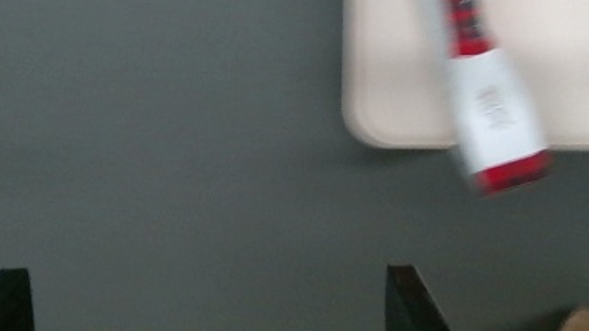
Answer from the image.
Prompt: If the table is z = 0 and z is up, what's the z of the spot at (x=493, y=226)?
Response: About 0 mm

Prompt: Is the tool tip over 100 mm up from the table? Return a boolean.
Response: True

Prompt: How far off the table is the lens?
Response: About 475 mm

